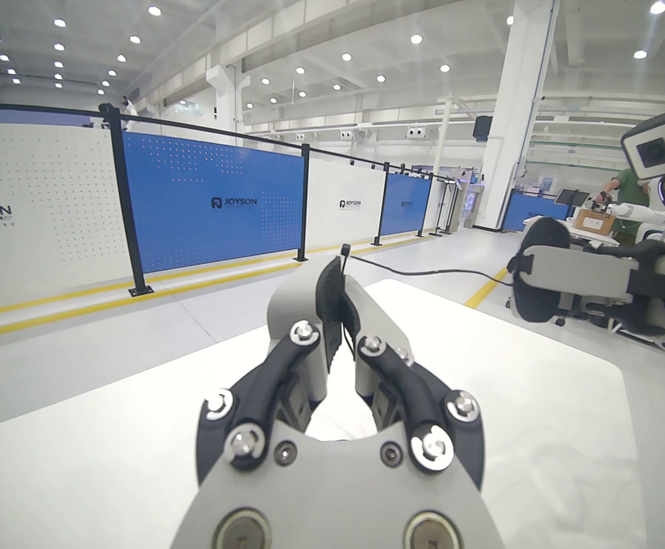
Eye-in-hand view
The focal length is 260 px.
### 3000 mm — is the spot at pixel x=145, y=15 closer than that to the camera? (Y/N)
N

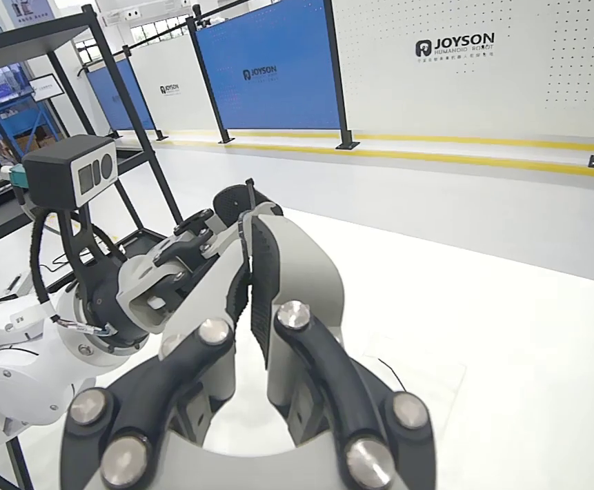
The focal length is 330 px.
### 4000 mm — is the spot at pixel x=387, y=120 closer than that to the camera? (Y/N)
Y

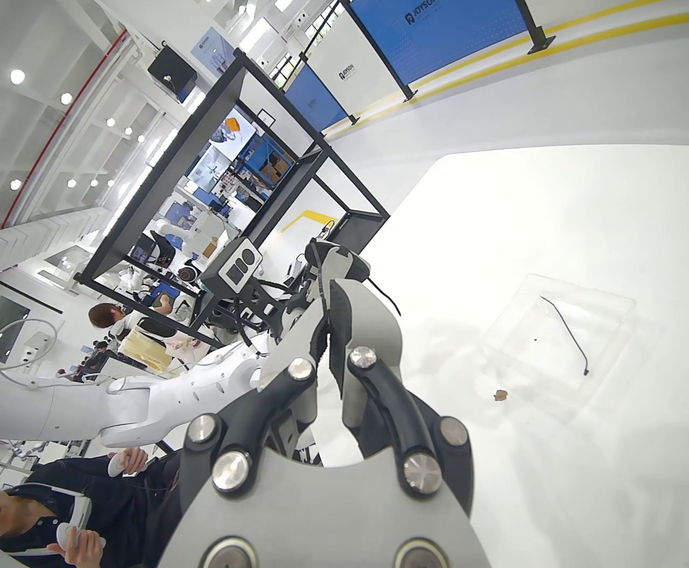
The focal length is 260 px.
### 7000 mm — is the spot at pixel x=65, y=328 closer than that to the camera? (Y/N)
Y

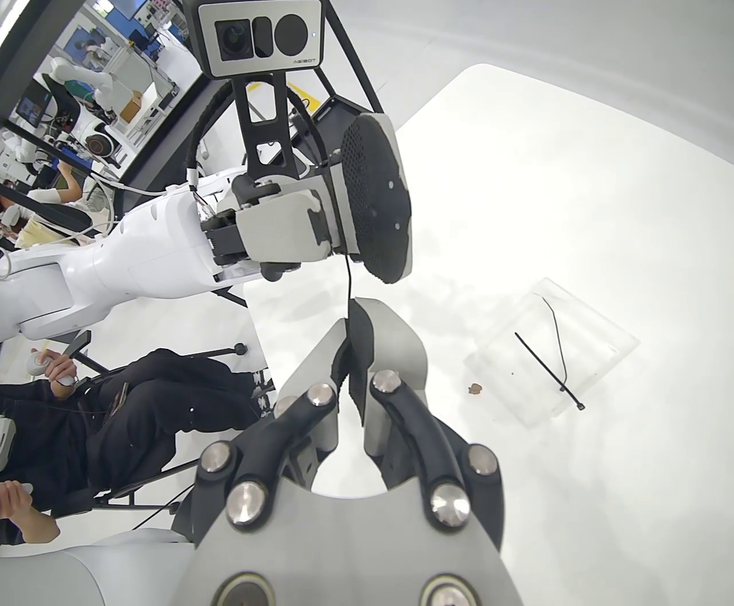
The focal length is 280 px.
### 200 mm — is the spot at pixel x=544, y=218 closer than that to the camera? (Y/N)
N

